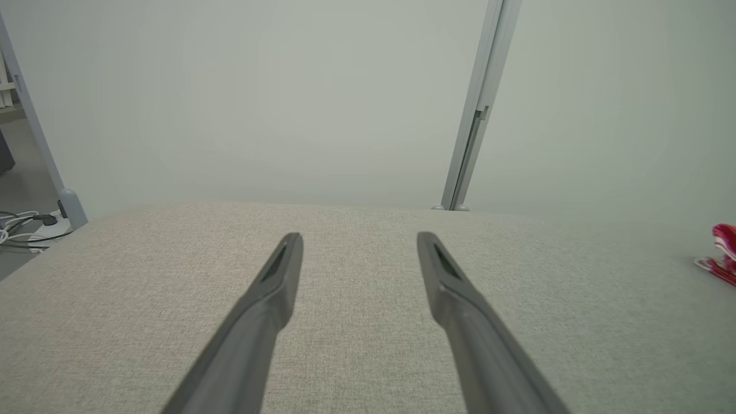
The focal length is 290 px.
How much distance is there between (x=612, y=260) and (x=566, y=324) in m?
0.176

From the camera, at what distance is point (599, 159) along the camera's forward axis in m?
0.755

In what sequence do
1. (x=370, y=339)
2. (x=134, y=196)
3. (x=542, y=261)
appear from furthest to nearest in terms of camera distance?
(x=134, y=196)
(x=542, y=261)
(x=370, y=339)

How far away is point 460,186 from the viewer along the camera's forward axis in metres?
0.777

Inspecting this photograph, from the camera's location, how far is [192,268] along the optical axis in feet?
0.950

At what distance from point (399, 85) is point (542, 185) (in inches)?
18.94

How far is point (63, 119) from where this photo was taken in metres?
0.611

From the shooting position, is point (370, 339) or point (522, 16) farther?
point (522, 16)

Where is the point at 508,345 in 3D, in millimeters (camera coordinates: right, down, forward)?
(31, 30, 61)

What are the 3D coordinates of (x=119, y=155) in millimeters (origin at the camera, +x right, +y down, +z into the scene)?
(-582, -122, 660)

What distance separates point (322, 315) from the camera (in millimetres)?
245

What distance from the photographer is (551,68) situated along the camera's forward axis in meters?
0.656

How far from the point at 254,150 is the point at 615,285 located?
69.8 centimetres

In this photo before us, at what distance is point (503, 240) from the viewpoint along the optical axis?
383mm

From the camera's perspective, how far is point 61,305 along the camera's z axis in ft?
0.776

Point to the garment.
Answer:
[728,251]

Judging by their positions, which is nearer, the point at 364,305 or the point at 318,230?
the point at 364,305

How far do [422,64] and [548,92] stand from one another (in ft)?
1.030
